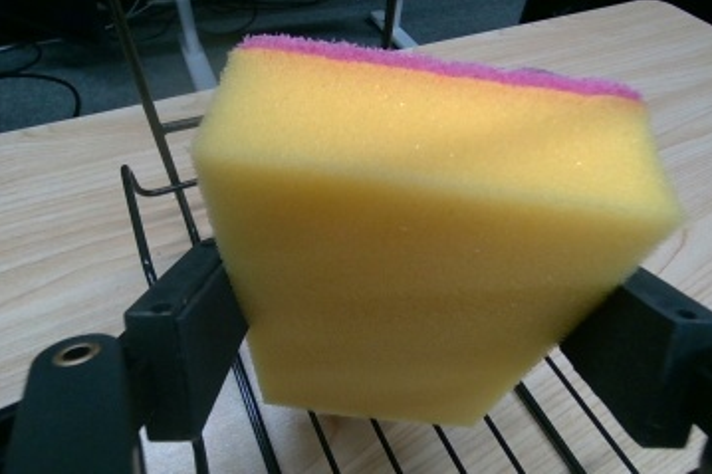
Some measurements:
Query: The yellow sponge at (421, 244) — how wide is it in reality (centimeters)? Round it.
Result: 6
Query: what is distance of the yellow sponge at (421, 244) to the camera
(in centimeters) Round it.
Result: 6
